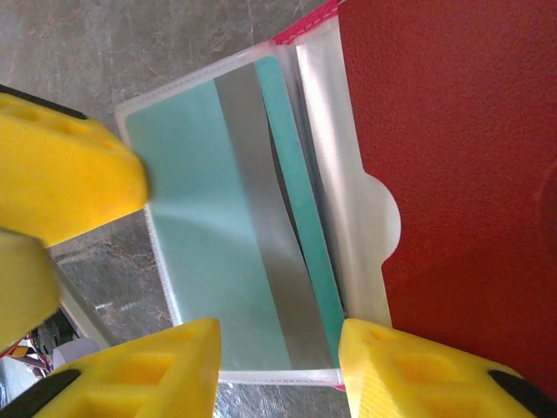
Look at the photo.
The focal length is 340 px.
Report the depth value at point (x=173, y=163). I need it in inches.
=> 4.0 in
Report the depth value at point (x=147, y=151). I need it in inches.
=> 4.2 in
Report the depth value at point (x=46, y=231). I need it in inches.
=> 3.7 in
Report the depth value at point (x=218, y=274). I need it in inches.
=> 4.2 in
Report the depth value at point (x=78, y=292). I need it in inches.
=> 10.3 in
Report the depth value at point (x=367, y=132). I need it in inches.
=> 3.1 in
